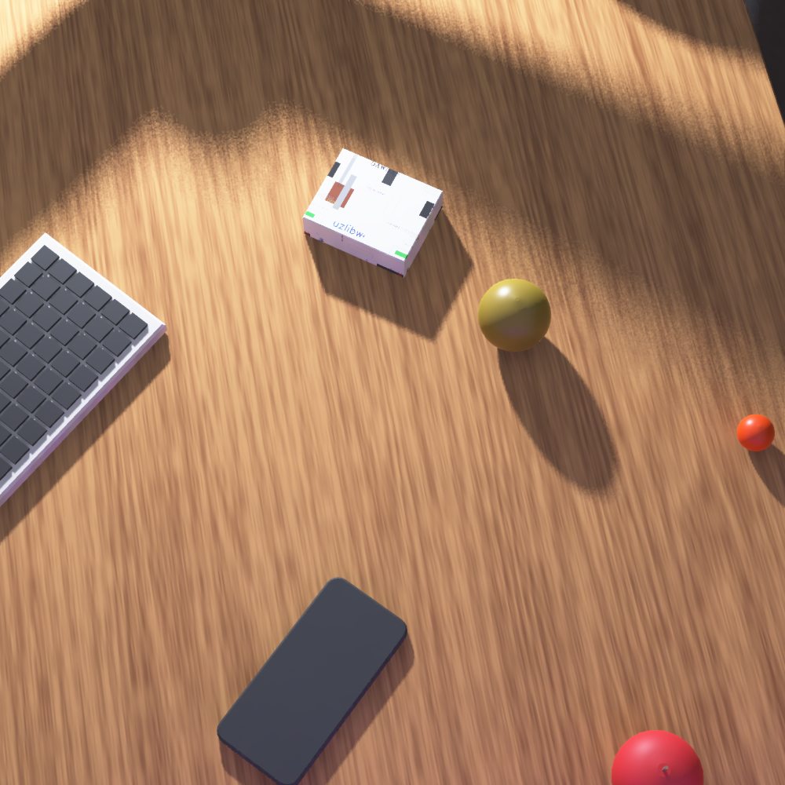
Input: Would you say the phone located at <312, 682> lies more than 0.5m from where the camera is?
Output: yes
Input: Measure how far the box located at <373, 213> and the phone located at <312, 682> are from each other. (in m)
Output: The distance is about 0.38m.
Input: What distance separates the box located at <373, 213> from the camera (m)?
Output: I'd say 1.27m.
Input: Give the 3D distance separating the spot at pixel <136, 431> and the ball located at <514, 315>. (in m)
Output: Around 0.30m, point to point.
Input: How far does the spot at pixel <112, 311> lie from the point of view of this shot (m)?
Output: 1.25m or so.
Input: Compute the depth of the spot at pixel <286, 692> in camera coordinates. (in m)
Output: Estimated at 1.14m.
